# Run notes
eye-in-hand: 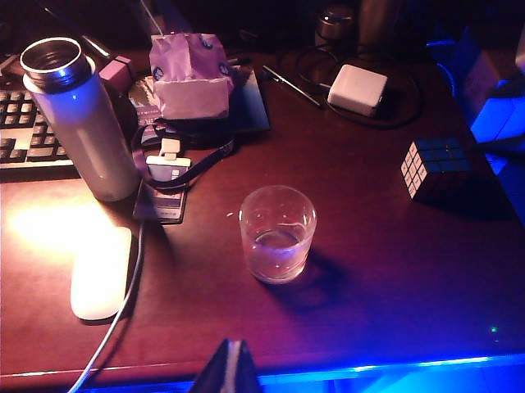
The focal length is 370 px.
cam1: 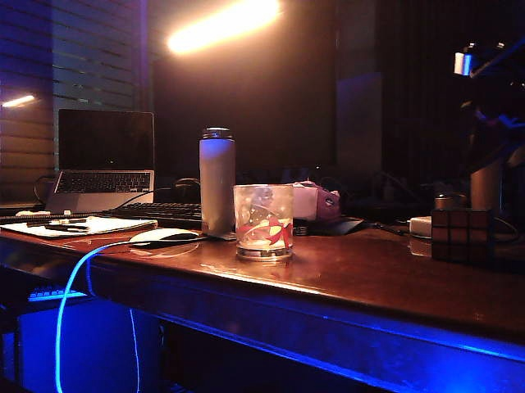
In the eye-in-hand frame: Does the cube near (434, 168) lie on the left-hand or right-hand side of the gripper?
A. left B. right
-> B
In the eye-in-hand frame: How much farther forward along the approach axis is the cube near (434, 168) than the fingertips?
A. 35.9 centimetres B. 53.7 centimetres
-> A
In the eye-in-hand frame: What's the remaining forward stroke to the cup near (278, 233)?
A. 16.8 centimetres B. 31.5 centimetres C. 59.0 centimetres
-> B
